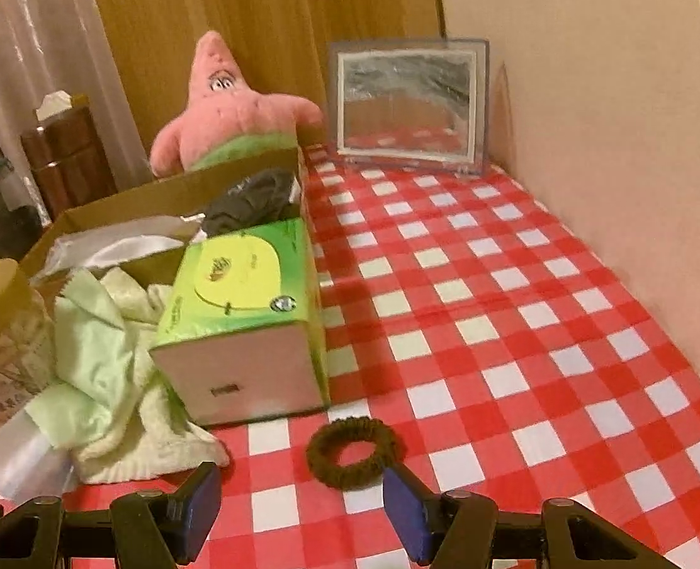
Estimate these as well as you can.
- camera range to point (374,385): 31.5 centimetres
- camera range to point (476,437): 26.8 centimetres
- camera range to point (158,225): 48.4 centimetres
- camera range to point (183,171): 59.3 centimetres
